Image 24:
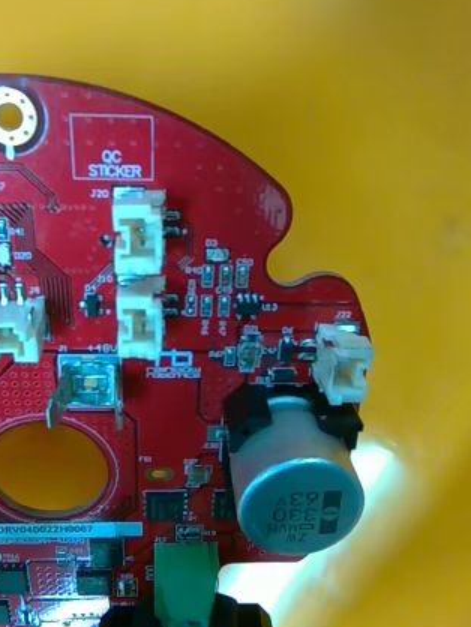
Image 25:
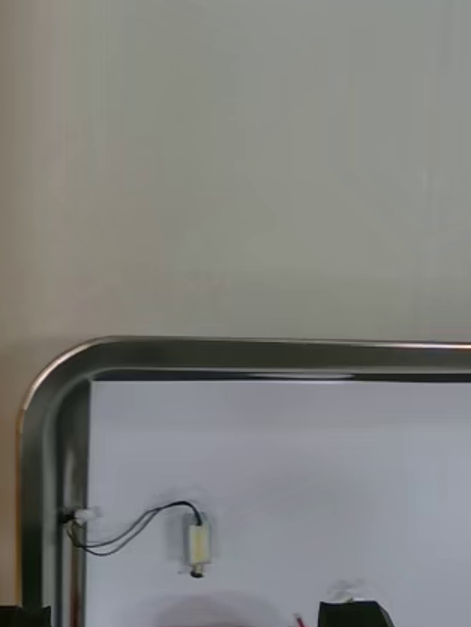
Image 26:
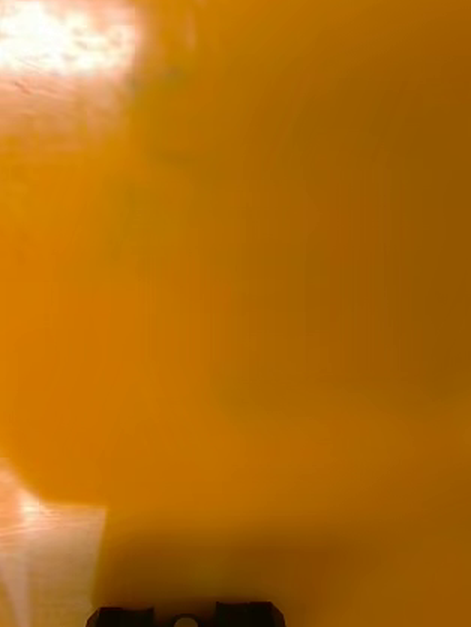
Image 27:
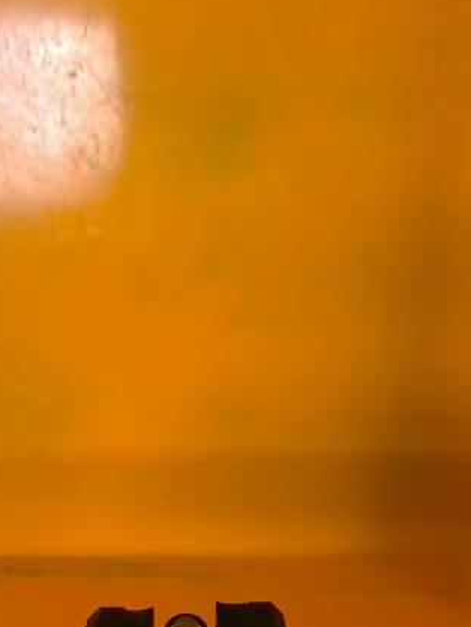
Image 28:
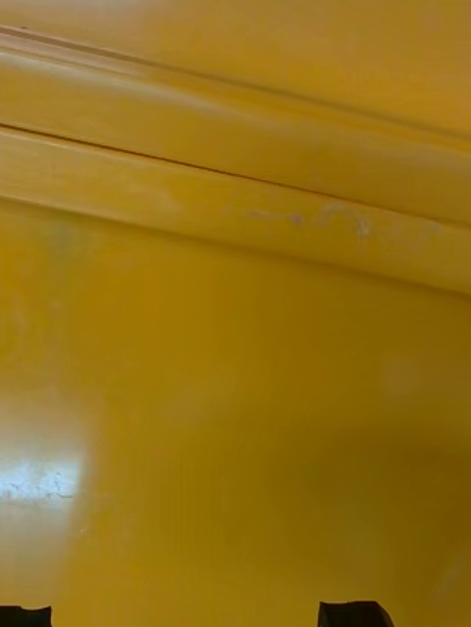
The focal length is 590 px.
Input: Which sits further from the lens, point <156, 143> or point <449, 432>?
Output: point <449, 432>
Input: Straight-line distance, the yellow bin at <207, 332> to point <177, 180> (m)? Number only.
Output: 0.090
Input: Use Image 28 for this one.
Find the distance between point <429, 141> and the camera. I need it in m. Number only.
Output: 0.187
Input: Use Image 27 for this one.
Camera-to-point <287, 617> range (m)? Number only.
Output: 0.242
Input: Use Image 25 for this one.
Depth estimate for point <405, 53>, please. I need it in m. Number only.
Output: 0.275
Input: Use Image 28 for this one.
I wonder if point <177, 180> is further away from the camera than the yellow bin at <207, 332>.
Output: no
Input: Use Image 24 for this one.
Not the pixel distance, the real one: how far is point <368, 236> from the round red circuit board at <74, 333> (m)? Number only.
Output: 0.058
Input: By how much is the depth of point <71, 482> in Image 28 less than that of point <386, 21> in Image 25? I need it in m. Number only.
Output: 0.040
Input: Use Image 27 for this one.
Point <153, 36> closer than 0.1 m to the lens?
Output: no
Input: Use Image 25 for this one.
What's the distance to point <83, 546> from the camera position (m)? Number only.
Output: 0.253
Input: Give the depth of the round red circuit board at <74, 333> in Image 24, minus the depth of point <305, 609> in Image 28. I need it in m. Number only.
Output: -0.173
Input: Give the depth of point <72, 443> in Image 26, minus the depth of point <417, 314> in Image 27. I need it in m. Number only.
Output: -0.171
